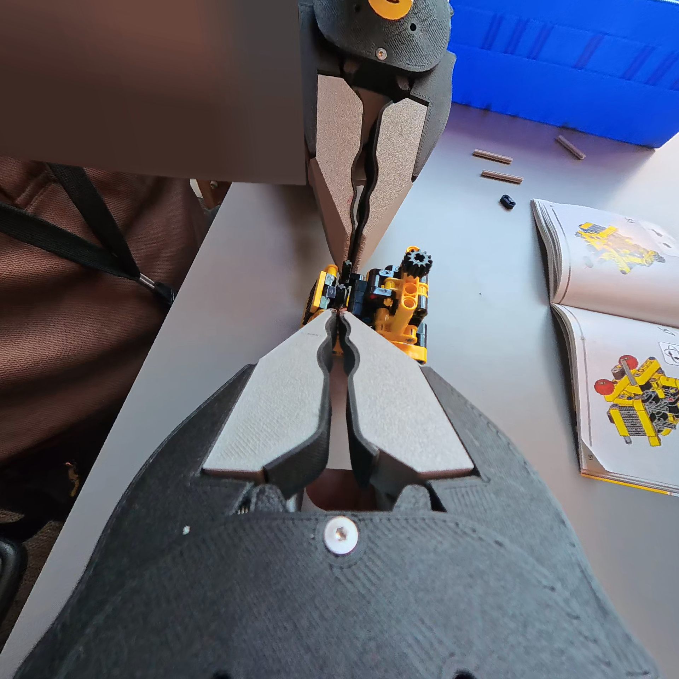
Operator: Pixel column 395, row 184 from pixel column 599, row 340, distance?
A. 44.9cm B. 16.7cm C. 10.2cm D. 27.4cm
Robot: B
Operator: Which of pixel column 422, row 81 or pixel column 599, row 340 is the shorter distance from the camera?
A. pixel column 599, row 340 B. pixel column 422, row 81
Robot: B
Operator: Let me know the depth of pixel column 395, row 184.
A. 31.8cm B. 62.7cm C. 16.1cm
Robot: C
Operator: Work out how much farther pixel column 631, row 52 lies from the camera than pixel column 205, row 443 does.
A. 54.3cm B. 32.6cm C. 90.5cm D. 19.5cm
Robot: D
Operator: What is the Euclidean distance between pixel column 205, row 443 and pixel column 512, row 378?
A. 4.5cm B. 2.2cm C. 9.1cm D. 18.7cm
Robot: D
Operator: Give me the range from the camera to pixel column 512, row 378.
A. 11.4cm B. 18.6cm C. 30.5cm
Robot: B
